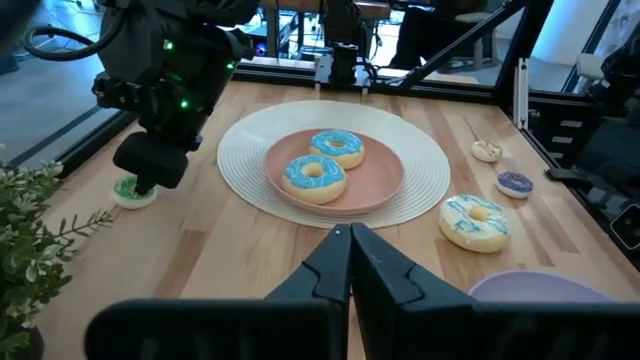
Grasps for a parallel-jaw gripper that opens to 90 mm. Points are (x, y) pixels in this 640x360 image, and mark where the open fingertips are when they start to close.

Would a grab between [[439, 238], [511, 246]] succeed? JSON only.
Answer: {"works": true}

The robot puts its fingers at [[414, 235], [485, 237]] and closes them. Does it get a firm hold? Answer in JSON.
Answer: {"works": false, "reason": "finger_hits_object"}

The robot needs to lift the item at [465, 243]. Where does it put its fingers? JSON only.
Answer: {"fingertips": [[440, 240], [511, 242]]}

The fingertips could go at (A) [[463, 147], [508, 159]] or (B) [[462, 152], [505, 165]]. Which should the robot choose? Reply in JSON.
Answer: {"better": "A", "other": "slips"}

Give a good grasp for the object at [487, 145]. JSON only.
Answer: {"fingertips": [[465, 147], [506, 160]]}

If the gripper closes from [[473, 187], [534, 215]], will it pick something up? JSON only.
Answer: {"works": false, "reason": "misses"}

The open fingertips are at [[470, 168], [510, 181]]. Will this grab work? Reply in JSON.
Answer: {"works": false, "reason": "finger_hits_object"}

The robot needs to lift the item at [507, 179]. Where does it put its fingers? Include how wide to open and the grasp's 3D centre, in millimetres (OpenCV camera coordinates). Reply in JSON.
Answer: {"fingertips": [[489, 178], [537, 198]], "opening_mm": 68, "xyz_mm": [282, 7, 477]}

